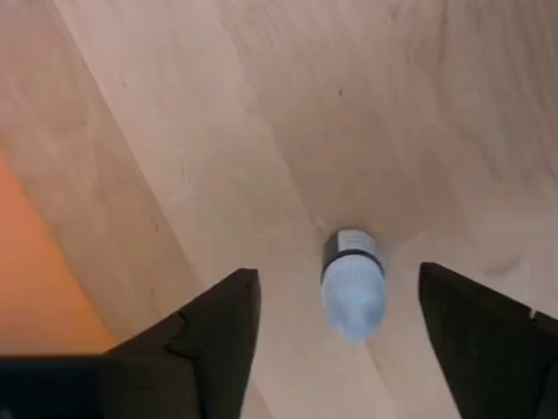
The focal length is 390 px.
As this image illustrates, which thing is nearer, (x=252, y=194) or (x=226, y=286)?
(x=226, y=286)

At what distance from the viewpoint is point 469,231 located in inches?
5.08

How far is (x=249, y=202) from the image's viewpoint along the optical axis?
0.449ft

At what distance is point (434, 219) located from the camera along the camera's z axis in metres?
0.13

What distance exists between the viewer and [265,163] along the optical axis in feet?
0.44

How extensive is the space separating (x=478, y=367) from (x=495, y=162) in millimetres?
75

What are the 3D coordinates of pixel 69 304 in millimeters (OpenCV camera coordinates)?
(-82, 37, 157)

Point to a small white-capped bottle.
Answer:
(351,285)

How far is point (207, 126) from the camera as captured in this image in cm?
13.2

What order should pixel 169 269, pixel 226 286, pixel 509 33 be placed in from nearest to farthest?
pixel 226 286
pixel 509 33
pixel 169 269

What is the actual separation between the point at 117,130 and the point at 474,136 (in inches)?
4.74

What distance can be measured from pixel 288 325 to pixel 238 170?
61 mm

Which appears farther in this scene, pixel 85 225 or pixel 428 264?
pixel 85 225

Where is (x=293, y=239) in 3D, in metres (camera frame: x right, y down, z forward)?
(0.005, 0.011, 0.138)

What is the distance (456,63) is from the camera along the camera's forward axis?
0.12 m

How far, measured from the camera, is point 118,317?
154 mm

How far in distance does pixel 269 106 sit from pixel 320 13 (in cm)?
3.3

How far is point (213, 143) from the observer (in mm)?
133

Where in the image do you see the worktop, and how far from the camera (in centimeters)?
(277, 137), 13.0 centimeters
